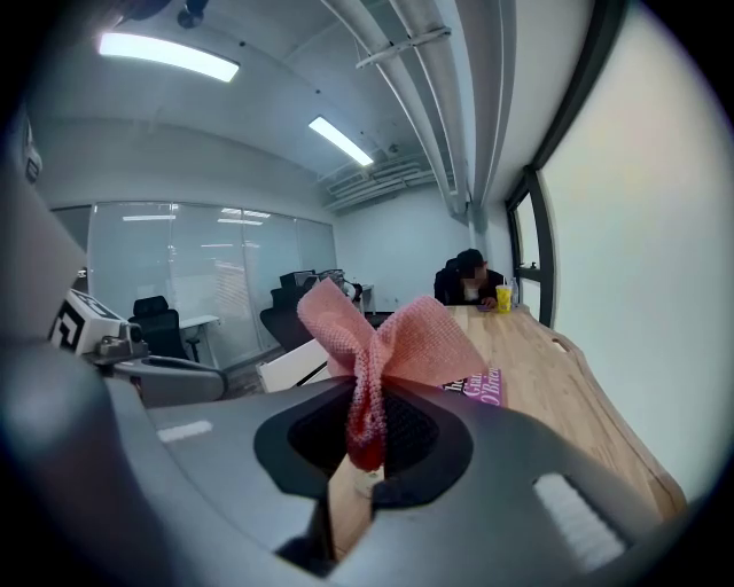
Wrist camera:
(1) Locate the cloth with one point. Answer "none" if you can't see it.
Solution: (377,338)
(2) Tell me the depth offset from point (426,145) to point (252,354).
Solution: Roughly 1.23 m
